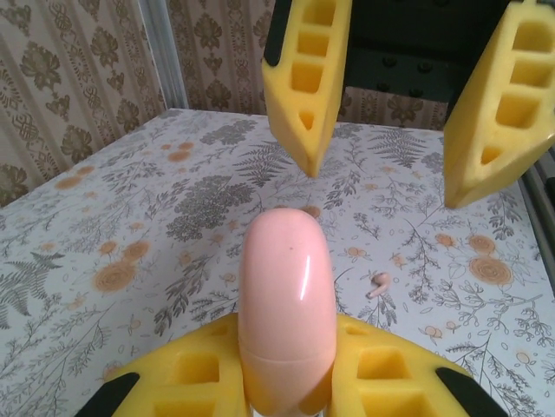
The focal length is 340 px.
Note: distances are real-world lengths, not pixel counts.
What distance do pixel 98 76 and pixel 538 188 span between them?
2.486 ft

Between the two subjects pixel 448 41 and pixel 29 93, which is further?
pixel 29 93

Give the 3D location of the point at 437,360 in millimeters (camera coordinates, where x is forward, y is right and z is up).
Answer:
(67, 31, -30)

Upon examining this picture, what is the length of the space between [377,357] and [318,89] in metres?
0.080

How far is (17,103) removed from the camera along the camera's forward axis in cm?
51.5

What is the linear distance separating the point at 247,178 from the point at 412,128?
38.1 centimetres

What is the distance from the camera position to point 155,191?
51.1cm

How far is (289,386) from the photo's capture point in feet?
0.207

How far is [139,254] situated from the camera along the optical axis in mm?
400

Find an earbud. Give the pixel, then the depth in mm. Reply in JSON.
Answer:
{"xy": [378, 283], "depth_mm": 338}

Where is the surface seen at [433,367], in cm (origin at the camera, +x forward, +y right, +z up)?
(6.4, 2.9, -3.1)

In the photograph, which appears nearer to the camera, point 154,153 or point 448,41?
point 448,41

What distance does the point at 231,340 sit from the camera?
0.077 metres

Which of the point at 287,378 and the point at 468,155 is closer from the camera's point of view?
the point at 287,378

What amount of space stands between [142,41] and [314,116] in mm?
774

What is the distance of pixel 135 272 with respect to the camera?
0.376m

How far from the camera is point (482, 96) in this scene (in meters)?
0.102

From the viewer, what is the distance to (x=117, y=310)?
335 millimetres
